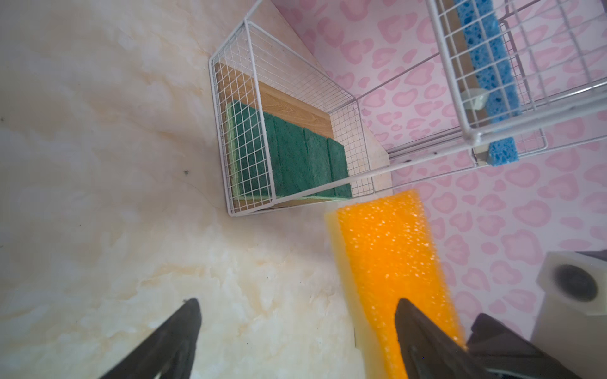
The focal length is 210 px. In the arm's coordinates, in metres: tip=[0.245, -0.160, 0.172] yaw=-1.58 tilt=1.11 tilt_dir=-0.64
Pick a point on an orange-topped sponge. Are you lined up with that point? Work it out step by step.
Orange-topped sponge: at (389, 265)
Going straight down, the gripper lands at: (155, 291)
Gap right in the picture ≈ 0.052 m
Gap up in the picture ≈ 0.018 m
Picture right, in the arm's axes = (cos(yaw), sin(yaw)) = (cos(-1.58), sin(-1.58)) = (-0.009, -1.000)
Picture up, in the arm's axes = (-sin(yaw), cos(yaw)) = (1.000, -0.009)
Move = gap right * picture right + gap up * picture up = 0.052 * (-0.009, -1.000) + 0.018 * (1.000, -0.009) = (0.018, -0.052) m
Goal = tip + move = (0.245, -0.160) + (0.018, -0.052) = (0.263, -0.212) m
Distance to move = sqrt(0.018^2 + (-0.052)^2) = 0.055 m
Lined up (within 0.02 m)? 0.055 >= 0.02, so no
